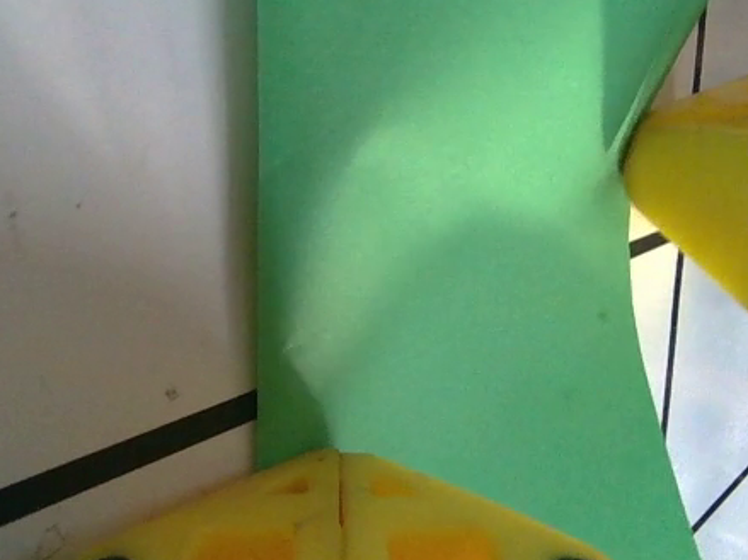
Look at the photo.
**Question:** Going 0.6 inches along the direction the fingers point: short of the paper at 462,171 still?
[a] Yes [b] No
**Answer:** a

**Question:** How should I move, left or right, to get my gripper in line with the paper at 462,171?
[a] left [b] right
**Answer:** b

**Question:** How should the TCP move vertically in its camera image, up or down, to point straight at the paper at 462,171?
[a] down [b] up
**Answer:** b

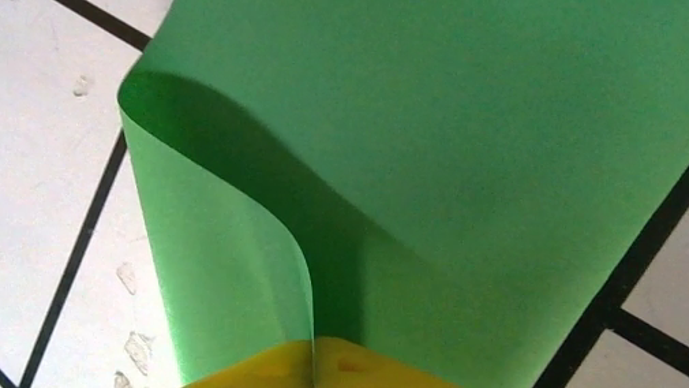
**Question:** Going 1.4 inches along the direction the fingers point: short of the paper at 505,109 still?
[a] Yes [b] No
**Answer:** b

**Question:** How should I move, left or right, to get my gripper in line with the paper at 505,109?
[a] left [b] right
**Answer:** b

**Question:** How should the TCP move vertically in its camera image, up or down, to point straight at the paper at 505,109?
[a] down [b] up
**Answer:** b

